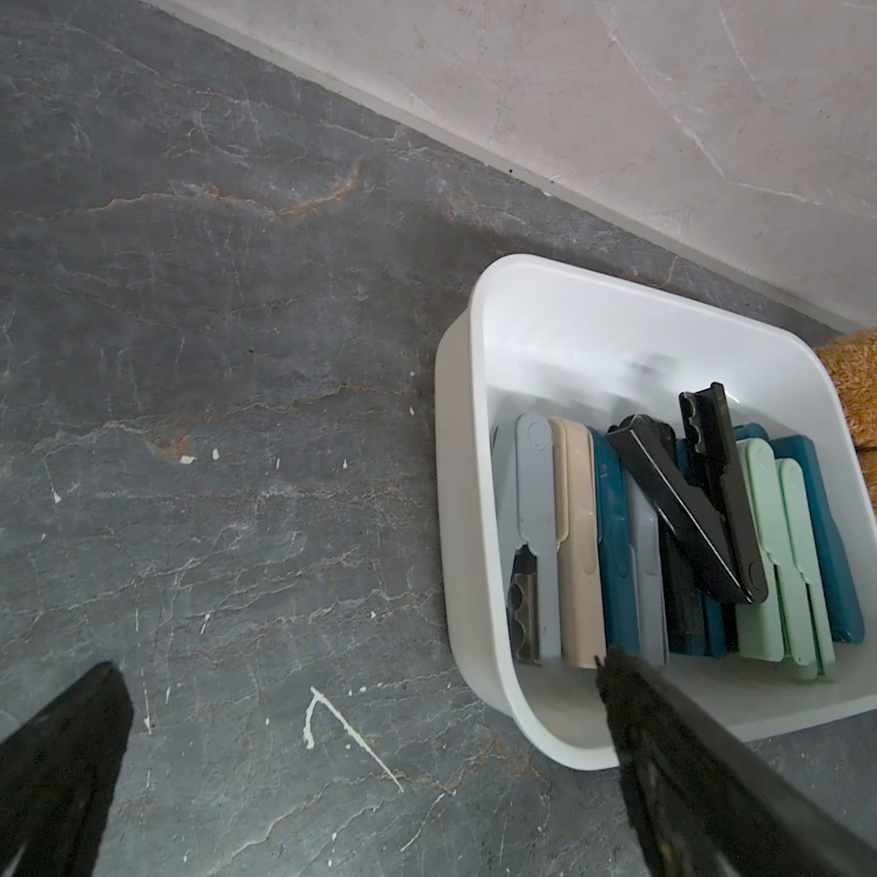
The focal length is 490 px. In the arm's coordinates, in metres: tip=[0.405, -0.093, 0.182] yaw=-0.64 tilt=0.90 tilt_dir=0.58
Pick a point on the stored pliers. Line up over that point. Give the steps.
Stored pliers: pixel (580, 547)
Going straight down, the gripper lands at: (235, 651)
Error right in the image ≈ 0.192 m
Error up in the image ≈ 0.049 m
Image right, in the arm's axes = (cos(yaw), sin(yaw)) = (cos(-0.64), sin(-0.64)) = (0.802, -0.597)
Image up, in the arm's axes = (-sin(yaw), cos(yaw)) = (0.597, 0.802)
Move = error right × image right + error up × image up = 0.192 × (0.802, -0.597) + 0.049 × (0.597, 0.802) = (0.183, -0.075) m
Target = tip + move = (0.405, -0.093) + (0.183, -0.075) = (0.588, -0.168) m
Distance to move = √(0.183² + (-0.075)²) = 0.198 m
Lined up to begin with (within 0.02 m)? 0.198 ≥ 0.02, so no
